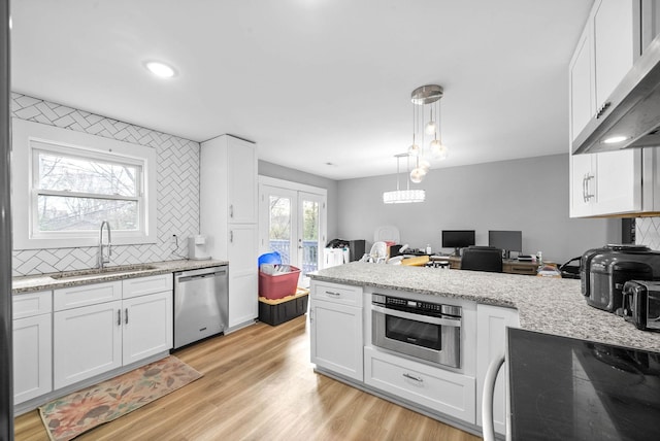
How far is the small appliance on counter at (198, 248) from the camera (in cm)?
338.5
